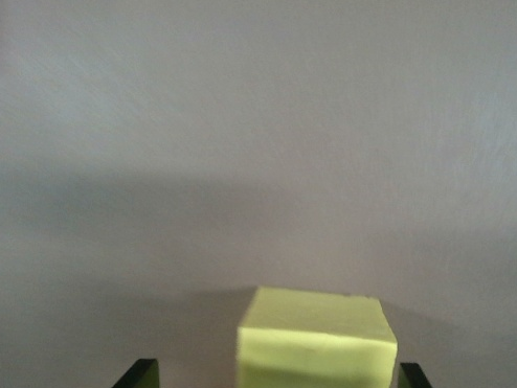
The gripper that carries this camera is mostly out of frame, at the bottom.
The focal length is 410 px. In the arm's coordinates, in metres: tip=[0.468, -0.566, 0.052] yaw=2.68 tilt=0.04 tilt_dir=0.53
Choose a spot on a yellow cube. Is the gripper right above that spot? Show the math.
Yellow cube: at (314, 379)
Going straight down, the gripper lands at: (279, 383)
Error right in the image ≈ 0.015 m
Error up in the image ≈ 0.004 m
Image right, in the arm's axes = (cos(yaw), sin(yaw)) = (cos(2.68), sin(2.68)) = (-0.895, 0.445)
Image up, in the arm's axes = (-sin(yaw), cos(yaw)) = (-0.445, -0.895)
Move = error right · image right + error up · image up = 0.015 · (-0.895, 0.445) + 0.004 · (-0.445, -0.895) = (-0.015, 0.003) m
New position = tip + move = (0.468, -0.566) + (-0.015, 0.003) = (0.453, -0.563) m
Distance to move = √((-0.015)² + 0.003²) = 0.015 m
Lined up (within 0.02 m)? 0.015 < 0.02, so yes
